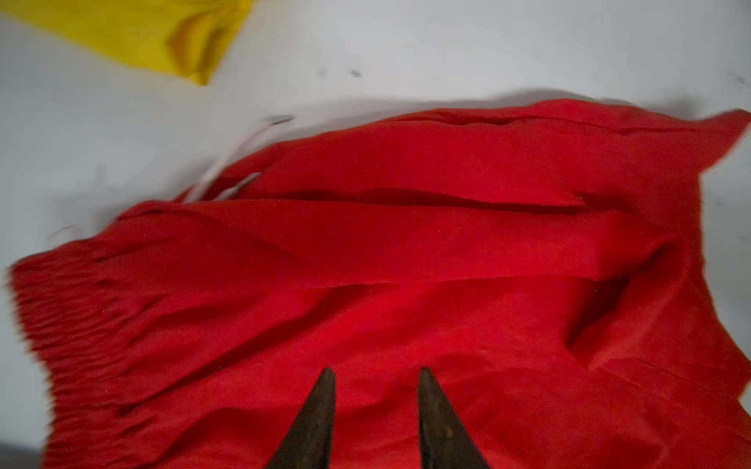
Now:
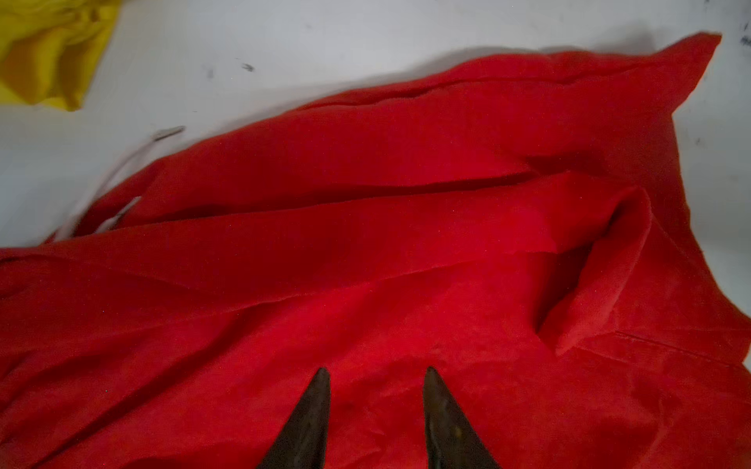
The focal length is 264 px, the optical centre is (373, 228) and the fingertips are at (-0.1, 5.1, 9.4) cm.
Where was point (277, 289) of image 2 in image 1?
[369, 274]
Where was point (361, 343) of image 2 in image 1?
[424, 334]
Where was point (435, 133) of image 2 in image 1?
[514, 159]
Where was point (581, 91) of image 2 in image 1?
[632, 142]
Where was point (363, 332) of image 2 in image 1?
[427, 324]
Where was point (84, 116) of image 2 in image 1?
[210, 92]
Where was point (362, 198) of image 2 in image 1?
[447, 206]
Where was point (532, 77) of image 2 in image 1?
[594, 124]
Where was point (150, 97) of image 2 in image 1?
[269, 84]
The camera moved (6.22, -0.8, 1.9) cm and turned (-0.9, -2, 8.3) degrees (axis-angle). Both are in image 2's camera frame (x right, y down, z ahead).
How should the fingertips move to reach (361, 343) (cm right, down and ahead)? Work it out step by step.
Same point in image 1: (424, 334)
Lens distortion: small
Corrected for the turn = (424, 334) rotated by (0.9, 2, -8.3) degrees = (448, 321)
Shift in x = 448 − 361 = 87 px
Pixels from centre = 448 − 373 = 75 px
Depth = (focal length × move right − pixels from centre × move ahead) ÷ shift = (264 × 6.22 − 75 × 1.9) ÷ 87 = (1642.08 − 142.5) ÷ 87 = 1499.58 ÷ 87 = 17.2 cm
Right of the camera ≈ -0.8 cm
Down from the camera ≈ 7.0 cm
From the fingertips = (right, down, depth) − fingertips = (-0.8, 7.0, 17.2) − (-0.1, 5.1, 9.4) = (-0.7, 1.9, 7.8) cm
Between the fingers? no
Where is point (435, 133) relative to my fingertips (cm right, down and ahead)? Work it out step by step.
Same point in image 1: (514, 159)
Lens distortion: small
Corrected for the turn = (514, 159) rotated by (0.9, 2, -8.3) degrees = (515, 132)
Shift in x = 515 − 435 = 80 px
Pixels from centre = 515 − 373 = 142 px
Depth = (focal length × move right − pixels from centre × move ahead) ÷ shift = (264 × 6.22 − 142 × 1.9) ÷ 80 = (1642.08 − 269.8) ÷ 80 = 1372.28 ÷ 80 = 17.2 cm
Right of the camera ≈ 4.0 cm
Down from the camera ≈ -5.8 cm
From the fingertips = (right, down, depth) − fingertips = (4.0, -5.8, 17.2) − (-0.1, 5.1, 9.4) = (4.1, -10.9, 7.8) cm
Between the fingers? no
